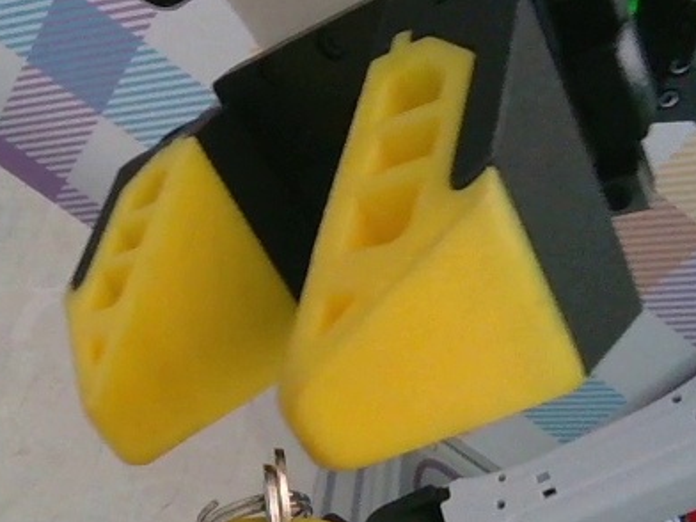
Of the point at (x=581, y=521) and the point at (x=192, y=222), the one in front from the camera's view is the point at (x=192, y=222).
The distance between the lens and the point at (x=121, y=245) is 13 cm.
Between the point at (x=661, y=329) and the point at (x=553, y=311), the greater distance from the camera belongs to the point at (x=661, y=329).
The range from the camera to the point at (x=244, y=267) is 14 cm.
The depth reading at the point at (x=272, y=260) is 15 cm.
